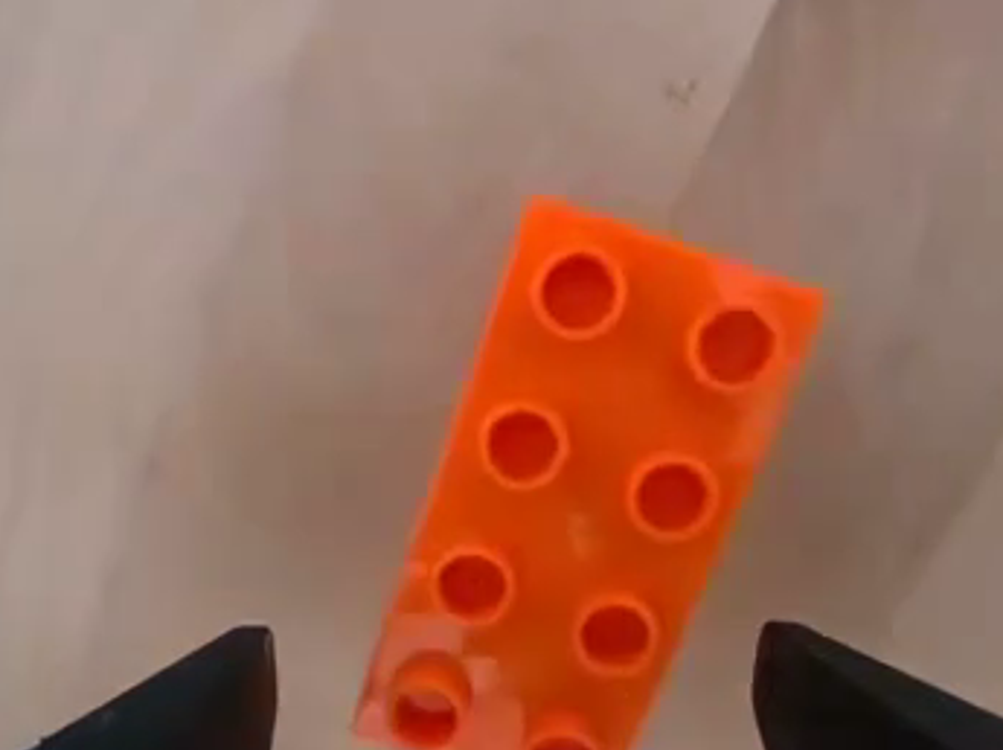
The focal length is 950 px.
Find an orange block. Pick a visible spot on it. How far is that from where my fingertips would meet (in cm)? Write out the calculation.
Where the fingertips would meet: at (522, 683), depth: about 11.0 cm
Orange block: at (597, 510), depth: about 9.5 cm
Forward = object depth - fingertip depth = 9.5 - 11.0 = -1.5 cm
Right of the fingertips: about 0.6 cm
Down from the fingertips: about -2.0 cm
Total distance = sqrt(forward^2 + right^2 + down^2) = sqrt((-1.5)^2 + 0.6^2 + (-2.0)^2) = 2.6 cm
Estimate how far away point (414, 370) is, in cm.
11.3
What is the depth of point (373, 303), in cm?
11.2
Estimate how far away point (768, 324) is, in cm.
8.8
